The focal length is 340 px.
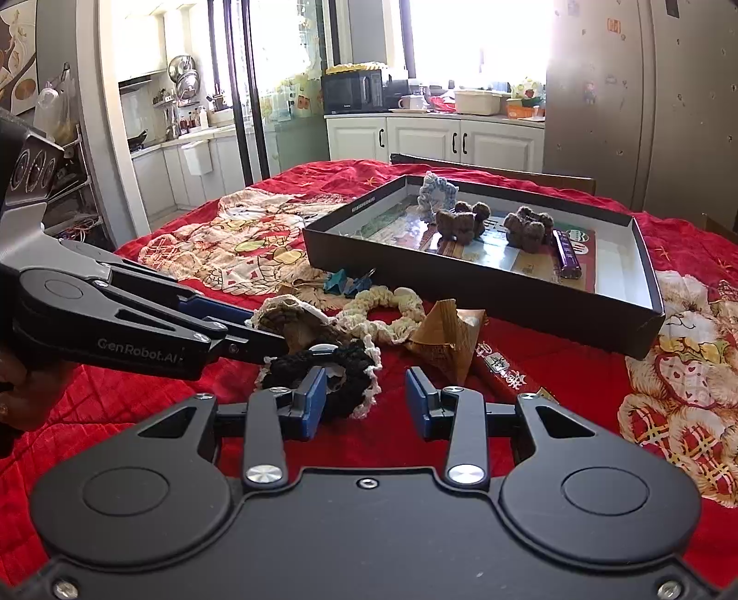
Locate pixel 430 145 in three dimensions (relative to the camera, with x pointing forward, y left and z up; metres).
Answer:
(1.744, -0.347, 0.794)

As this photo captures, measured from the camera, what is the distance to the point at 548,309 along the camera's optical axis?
22.0 centimetres

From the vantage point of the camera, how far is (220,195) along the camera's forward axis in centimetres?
269.6

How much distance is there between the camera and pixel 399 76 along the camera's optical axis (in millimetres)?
1825

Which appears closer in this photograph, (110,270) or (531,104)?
(110,270)

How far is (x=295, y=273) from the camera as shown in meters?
0.33

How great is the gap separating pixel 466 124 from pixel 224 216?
1500 mm

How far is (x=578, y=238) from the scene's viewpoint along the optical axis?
0.34m

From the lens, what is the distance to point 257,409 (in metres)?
0.08

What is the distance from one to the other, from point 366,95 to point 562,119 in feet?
3.87

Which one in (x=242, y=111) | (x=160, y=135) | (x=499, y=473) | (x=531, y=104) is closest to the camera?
(x=499, y=473)

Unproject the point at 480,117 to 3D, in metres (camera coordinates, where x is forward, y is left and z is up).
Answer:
(1.519, -0.574, 0.875)

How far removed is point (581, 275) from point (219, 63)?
3.97 m

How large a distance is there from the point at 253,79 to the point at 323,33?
77.5 centimetres

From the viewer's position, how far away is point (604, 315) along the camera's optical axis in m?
0.20

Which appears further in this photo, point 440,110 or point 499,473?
point 440,110

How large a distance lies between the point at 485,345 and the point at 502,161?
163.4cm

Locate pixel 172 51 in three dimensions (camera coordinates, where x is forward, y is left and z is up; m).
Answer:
(2.705, 2.194, 2.698)

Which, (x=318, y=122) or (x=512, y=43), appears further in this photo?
(x=318, y=122)

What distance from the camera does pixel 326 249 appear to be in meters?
0.32

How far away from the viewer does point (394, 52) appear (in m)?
1.88

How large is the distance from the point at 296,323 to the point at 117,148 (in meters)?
1.44

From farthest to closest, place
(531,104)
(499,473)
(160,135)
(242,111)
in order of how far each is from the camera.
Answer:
1. (160,135)
2. (242,111)
3. (531,104)
4. (499,473)
